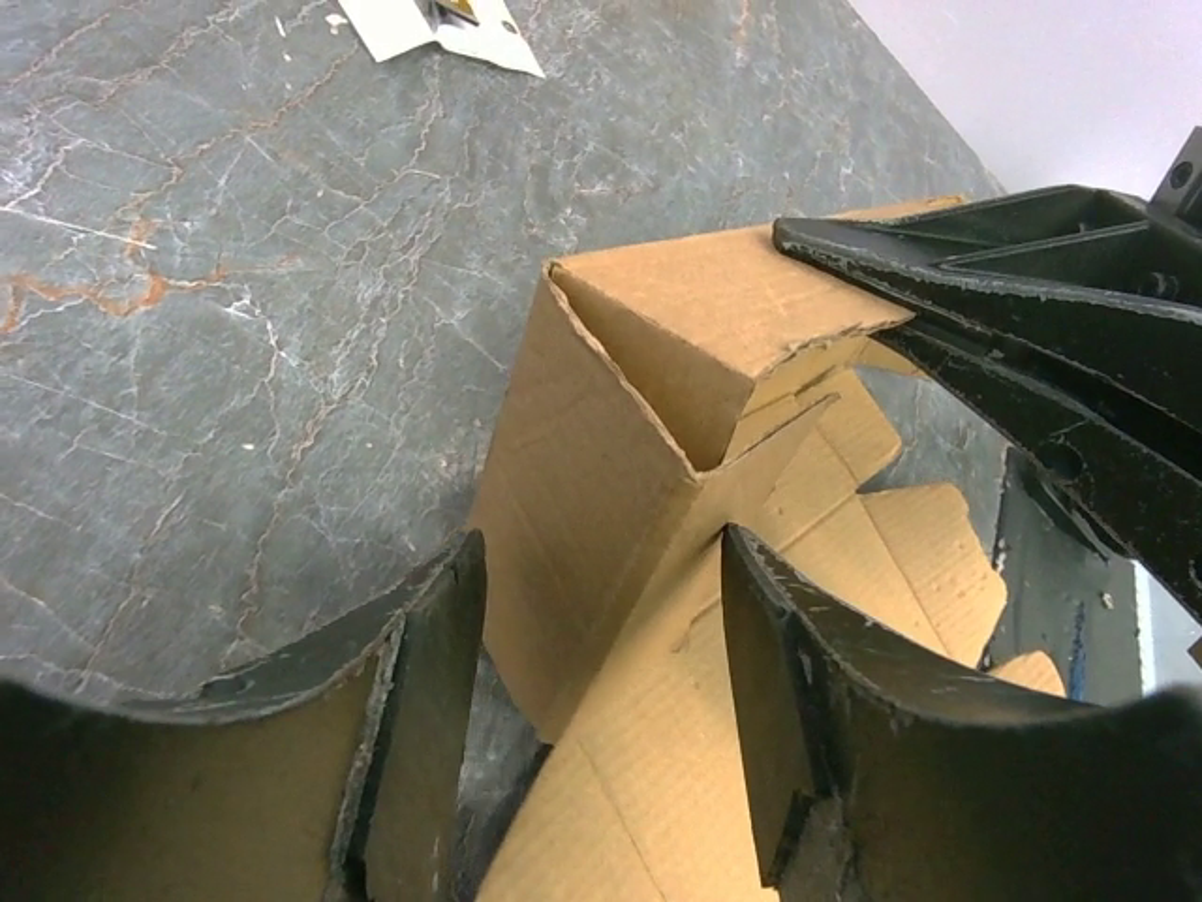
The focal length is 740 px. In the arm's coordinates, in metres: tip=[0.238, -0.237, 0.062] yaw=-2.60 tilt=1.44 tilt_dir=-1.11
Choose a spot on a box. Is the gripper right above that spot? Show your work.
Box: pixel (686, 399)
Spot straight below the gripper: (601, 549)
Offset right in the image ≈ -0.009 m, after correcting for the viewing angle (in raw pixels, the point is right of the landing spot)
Offset up in the image ≈ 0.009 m
Image right, in the arm's axes = (cos(yaw), sin(yaw)) = (cos(-2.60), sin(-2.60)) = (-0.857, -0.516)
Image up, in the arm's axes = (-sin(yaw), cos(yaw)) = (0.516, -0.857)
Move = offset right × image right + offset up × image up = -0.009 × (-0.857, -0.516) + 0.009 × (0.516, -0.857) = (0.012, -0.003) m
New position = tip + move = (0.238, -0.237) + (0.012, -0.003) = (0.250, -0.240) m
Distance to move = √(0.012² + (-0.003)²) = 0.012 m
Lined up (within 0.02 m)? 0.012 < 0.02, so yes
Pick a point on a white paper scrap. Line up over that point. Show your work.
White paper scrap: pixel (494, 46)
Spot straight below the gripper: (601, 549)
Offset right in the image ≈ -0.024 m
Offset up in the image ≈ 0.232 m
Image right, in the arm's axes = (cos(yaw), sin(yaw)) = (cos(-2.60), sin(-2.60)) = (-0.857, -0.516)
Image up, in the arm's axes = (-sin(yaw), cos(yaw)) = (0.516, -0.857)
Move = offset right × image right + offset up × image up = -0.024 × (-0.857, -0.516) + 0.232 × (0.516, -0.857) = (0.140, -0.186) m
New position = tip + move = (0.238, -0.237) + (0.140, -0.186) = (0.378, -0.423) m
Distance to move = √(0.140² + (-0.186)²) = 0.233 m
Already lined up (within 0.02 m)? 0.233 ≥ 0.02, so no
